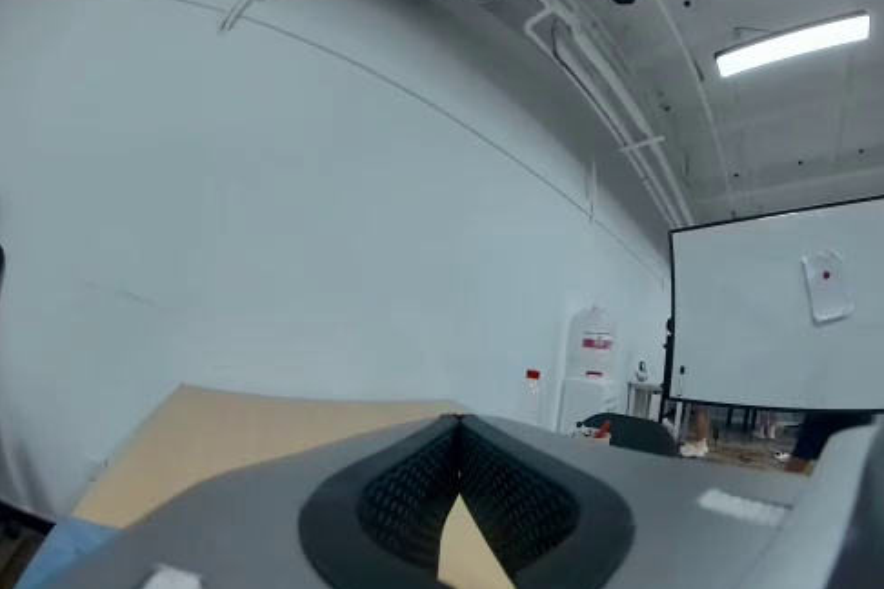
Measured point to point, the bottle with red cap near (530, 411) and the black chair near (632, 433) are 613 mm apart.
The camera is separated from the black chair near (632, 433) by 849 mm.
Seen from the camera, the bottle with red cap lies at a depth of 591 mm.
